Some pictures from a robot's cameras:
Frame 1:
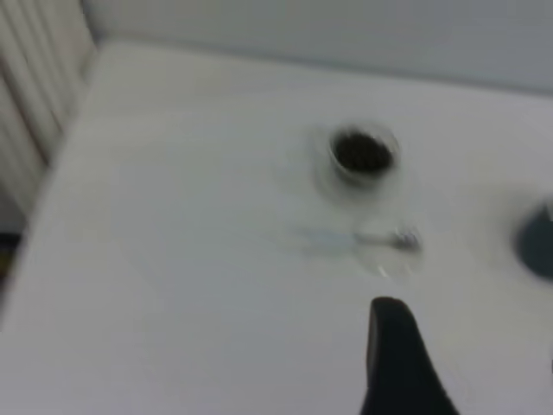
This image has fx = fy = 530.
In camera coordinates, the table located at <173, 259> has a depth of 63 centimeters.
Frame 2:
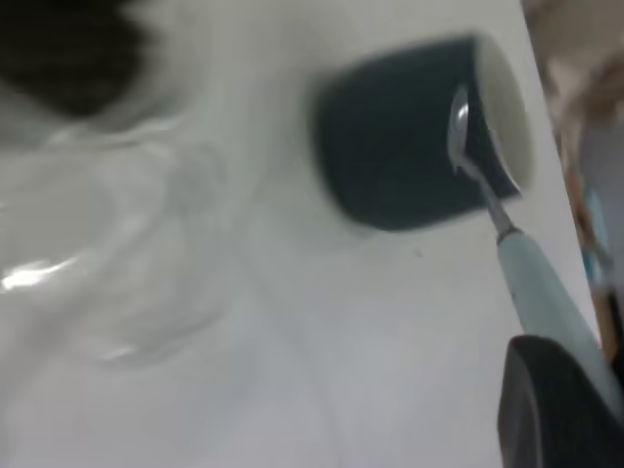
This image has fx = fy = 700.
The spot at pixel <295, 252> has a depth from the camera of 32 centimeters.
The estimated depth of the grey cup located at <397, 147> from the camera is 33 centimeters.
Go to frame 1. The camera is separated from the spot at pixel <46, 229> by 63 centimeters.
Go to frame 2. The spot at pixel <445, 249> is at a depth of 48 centimeters.
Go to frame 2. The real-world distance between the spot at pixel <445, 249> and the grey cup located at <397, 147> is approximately 17 centimeters.
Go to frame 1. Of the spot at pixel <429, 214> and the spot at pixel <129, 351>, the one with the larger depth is the spot at pixel <429, 214>.
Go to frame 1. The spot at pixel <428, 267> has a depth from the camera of 64 centimeters.
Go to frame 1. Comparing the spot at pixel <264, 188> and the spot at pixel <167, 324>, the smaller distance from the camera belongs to the spot at pixel <167, 324>.
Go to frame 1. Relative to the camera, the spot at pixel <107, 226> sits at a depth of 64 centimeters.
